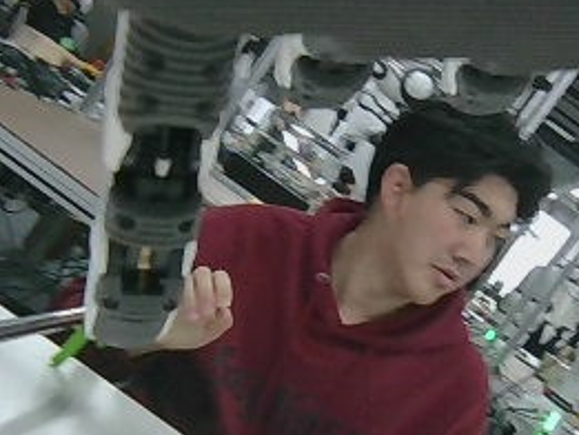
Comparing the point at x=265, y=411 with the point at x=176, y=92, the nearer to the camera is the point at x=176, y=92.
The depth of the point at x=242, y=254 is 4.5 feet.
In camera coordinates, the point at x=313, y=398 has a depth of 4.3 feet.
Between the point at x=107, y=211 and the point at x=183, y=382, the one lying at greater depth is the point at x=183, y=382.
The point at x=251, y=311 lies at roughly 4.4 feet from the camera.
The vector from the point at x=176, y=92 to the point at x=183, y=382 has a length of 3.9 feet.
